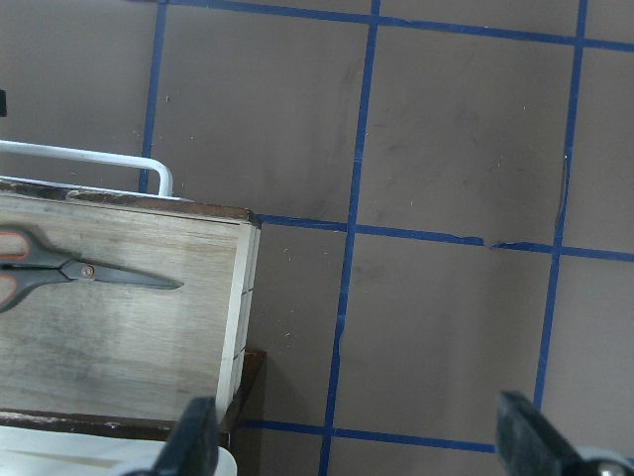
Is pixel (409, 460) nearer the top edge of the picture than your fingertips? no
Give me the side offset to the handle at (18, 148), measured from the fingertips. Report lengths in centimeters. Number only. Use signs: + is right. -26.4
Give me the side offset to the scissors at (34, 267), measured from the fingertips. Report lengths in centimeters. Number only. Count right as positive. -26.6
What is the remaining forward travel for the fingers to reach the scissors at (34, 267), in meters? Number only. 0.245
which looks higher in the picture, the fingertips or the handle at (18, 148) the handle at (18, 148)
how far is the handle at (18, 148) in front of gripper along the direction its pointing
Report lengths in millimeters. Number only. 231
